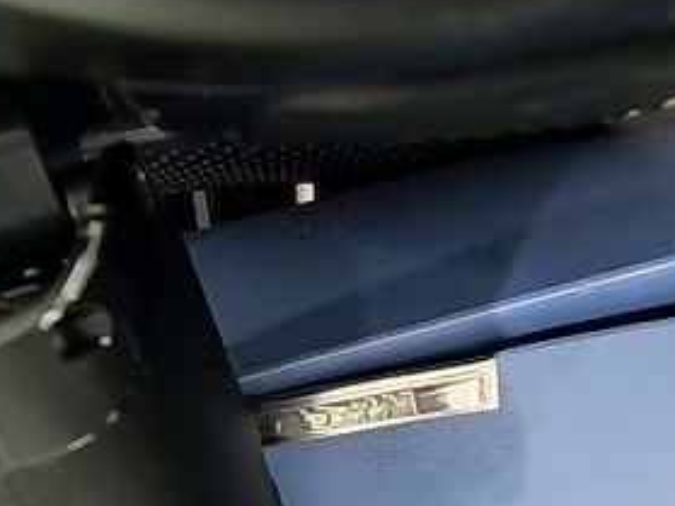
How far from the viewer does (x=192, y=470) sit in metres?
0.065

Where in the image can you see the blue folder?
(666, 504)

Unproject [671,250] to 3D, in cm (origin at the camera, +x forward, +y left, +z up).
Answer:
(8.7, -3.7, 0.0)

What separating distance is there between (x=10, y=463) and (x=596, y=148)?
0.239ft

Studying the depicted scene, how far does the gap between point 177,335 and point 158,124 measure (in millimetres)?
18

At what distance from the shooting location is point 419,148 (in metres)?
0.089

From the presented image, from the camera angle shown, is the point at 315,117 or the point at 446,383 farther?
the point at 446,383

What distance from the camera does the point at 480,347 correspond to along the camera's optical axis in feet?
0.291

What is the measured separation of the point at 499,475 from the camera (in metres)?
0.106

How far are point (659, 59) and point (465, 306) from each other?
0.107 feet

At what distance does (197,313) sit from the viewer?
6.9cm

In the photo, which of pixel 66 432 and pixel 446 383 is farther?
pixel 446 383

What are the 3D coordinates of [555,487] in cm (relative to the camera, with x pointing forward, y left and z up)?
(10.6, -3.2, -3.4)

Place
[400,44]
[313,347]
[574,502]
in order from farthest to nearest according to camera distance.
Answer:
[574,502], [313,347], [400,44]

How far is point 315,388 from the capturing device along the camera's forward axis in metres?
0.087

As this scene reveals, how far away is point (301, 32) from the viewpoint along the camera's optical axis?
0.180 ft

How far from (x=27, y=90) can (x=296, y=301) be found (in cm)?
4.0

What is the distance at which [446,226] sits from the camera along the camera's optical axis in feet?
0.298
